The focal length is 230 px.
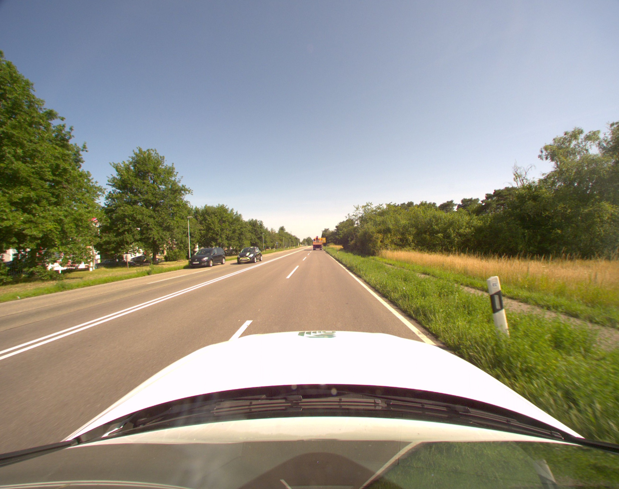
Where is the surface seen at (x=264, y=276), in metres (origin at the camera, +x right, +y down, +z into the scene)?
(-2.40, 1.61, 11.40)

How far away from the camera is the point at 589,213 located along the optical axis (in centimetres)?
1696

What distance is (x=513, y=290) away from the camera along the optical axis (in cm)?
674

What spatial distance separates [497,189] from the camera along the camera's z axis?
237 feet

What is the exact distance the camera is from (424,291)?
5.69 metres

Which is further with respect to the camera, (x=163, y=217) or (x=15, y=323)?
(x=163, y=217)

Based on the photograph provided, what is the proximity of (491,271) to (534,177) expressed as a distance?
17071mm

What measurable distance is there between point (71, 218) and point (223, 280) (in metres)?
13.3

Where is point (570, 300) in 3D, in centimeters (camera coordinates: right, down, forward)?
(592, 131, 534)

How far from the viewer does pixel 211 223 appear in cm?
4353

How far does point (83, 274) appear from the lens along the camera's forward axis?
1947 centimetres

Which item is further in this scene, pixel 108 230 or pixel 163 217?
pixel 108 230

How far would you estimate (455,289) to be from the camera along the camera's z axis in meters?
7.90

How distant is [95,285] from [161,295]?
7.45 m

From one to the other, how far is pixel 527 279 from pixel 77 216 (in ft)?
77.3

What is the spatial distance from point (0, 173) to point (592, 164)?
36898mm

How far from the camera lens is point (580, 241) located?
16.6 m

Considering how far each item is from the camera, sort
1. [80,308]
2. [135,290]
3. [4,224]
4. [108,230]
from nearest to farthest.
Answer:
1. [80,308]
2. [135,290]
3. [4,224]
4. [108,230]

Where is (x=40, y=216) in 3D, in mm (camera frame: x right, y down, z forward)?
(-16515, -1565, 14018)

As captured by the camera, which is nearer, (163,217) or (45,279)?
(45,279)

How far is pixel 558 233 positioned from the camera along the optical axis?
1725 centimetres

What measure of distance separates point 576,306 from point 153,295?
11105 mm

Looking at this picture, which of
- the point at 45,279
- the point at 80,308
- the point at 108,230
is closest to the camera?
the point at 80,308
